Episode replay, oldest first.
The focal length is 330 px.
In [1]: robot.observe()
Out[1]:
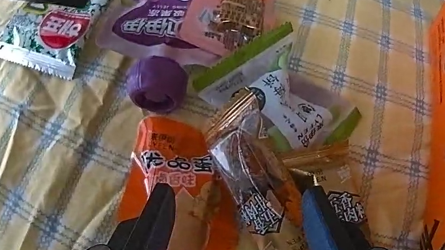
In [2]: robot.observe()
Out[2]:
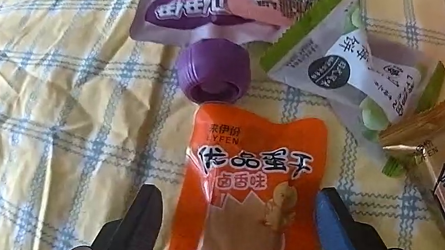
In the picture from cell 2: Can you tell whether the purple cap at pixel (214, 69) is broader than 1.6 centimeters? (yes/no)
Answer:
yes
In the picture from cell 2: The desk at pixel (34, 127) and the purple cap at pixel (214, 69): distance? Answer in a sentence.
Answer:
The Euclidean distance from the desk at pixel (34, 127) to the purple cap at pixel (214, 69) measures 11.0 centimeters.
